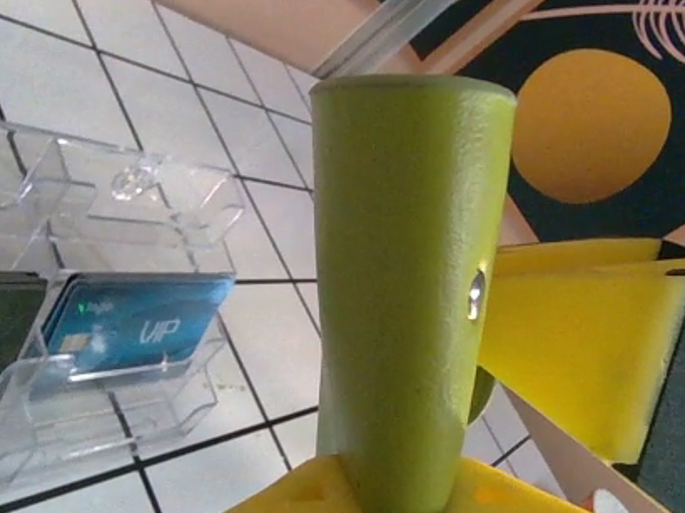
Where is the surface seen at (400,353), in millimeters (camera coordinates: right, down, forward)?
(6, 10, 71)

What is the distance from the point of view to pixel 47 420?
0.29 metres

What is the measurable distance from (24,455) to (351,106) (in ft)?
0.86

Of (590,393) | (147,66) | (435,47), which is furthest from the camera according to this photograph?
(435,47)

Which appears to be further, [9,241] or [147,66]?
[147,66]

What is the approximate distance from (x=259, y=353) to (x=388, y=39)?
556mm

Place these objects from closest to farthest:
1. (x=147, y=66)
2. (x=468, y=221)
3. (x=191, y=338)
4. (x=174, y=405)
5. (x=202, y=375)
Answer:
(x=468, y=221)
(x=191, y=338)
(x=174, y=405)
(x=202, y=375)
(x=147, y=66)

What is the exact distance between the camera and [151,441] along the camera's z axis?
32.6 cm

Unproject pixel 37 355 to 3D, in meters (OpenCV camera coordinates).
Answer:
(-0.114, 0.037, 0.251)

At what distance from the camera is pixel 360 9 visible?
820 millimetres

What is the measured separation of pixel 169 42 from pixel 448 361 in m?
0.57

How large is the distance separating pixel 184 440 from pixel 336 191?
303mm

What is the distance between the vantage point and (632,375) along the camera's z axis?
4.29 inches

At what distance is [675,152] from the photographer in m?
0.70

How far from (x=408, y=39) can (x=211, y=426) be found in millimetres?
636

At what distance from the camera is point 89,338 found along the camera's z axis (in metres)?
0.27

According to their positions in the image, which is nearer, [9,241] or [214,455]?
[9,241]

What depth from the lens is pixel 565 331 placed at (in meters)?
0.12

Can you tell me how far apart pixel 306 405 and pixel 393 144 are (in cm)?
38.8

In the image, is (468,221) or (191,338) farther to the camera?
(191,338)

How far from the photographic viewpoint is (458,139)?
0.07 meters

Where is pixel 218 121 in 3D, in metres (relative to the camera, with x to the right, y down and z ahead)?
(-0.106, -0.115, 0.569)

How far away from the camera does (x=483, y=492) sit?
7.9 cm
